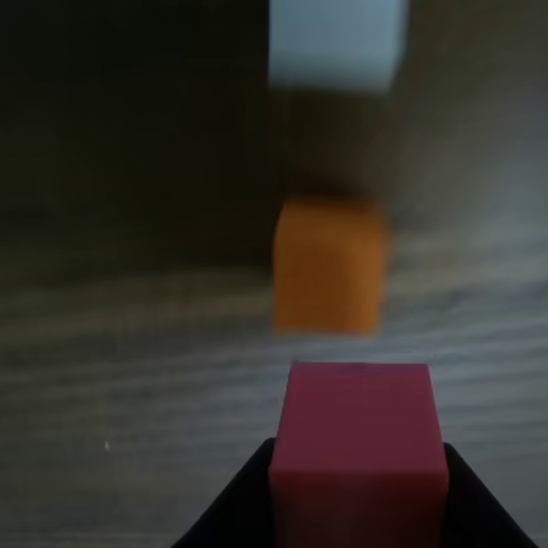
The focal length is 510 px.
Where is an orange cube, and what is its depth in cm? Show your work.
Pixel: (333, 235)
Opposite edges: (328, 331), (333, 202)
Size in the image = √((333 - 328)² + (331 - 202)²) = 129 px
True size ≈ 3.6 cm
Depth = focal length · true size / size in the image = 510 · 3.6 / 129 = 14.2 cm
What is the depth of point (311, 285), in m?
0.133
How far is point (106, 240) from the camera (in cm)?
14.5
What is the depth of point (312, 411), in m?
0.084
